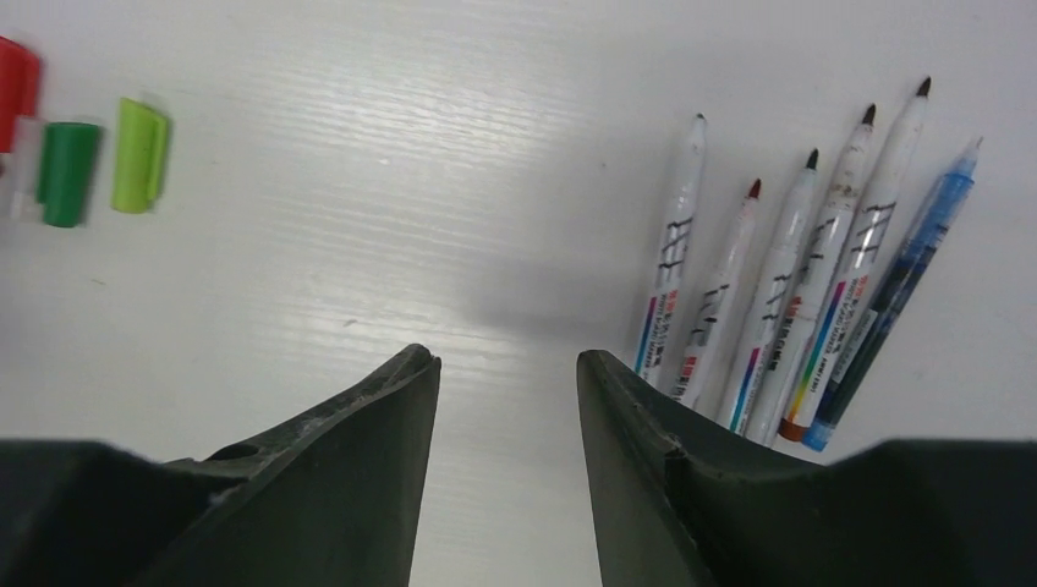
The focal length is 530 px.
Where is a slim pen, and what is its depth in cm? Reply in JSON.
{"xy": [948, 195], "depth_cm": 18.2}
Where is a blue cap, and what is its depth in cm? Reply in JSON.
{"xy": [815, 440], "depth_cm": 20.3}
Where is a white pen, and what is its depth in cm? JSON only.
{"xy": [718, 299], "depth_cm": 19.7}
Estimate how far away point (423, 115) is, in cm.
19.3
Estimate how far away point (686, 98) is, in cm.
18.5
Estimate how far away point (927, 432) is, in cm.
20.6
